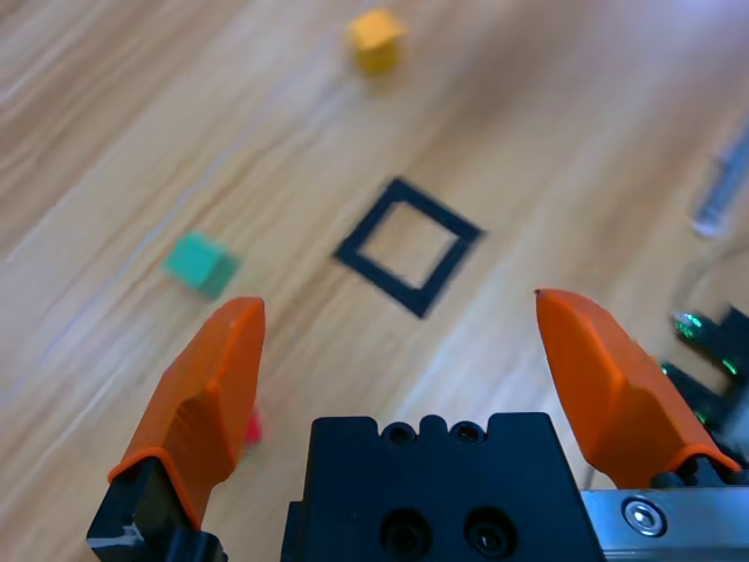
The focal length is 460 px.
1. How wide does the hand have to open to take the green cube at [199, 262]?
5.3 cm.
